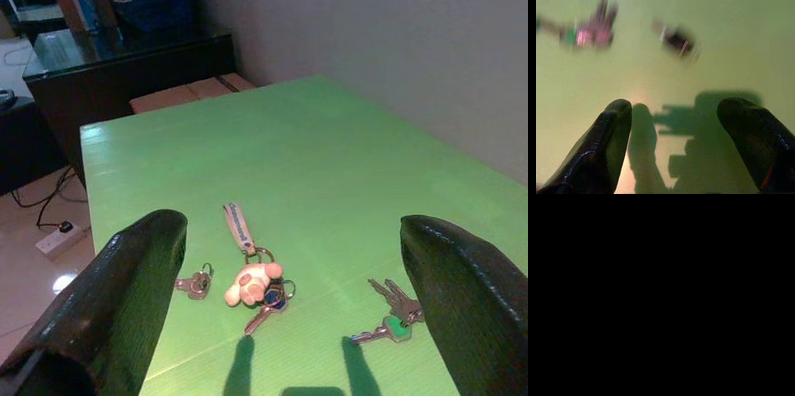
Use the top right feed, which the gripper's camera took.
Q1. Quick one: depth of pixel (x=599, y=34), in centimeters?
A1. 13.4 centimeters.

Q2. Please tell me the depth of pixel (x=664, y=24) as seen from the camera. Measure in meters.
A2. 0.138 meters.

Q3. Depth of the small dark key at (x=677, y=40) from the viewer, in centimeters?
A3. 13.4 centimeters.

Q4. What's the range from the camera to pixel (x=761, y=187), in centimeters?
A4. 7.0 centimeters.

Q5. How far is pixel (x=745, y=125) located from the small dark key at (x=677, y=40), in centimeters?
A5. 8.7 centimeters.

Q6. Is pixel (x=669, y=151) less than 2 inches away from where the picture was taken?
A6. No.

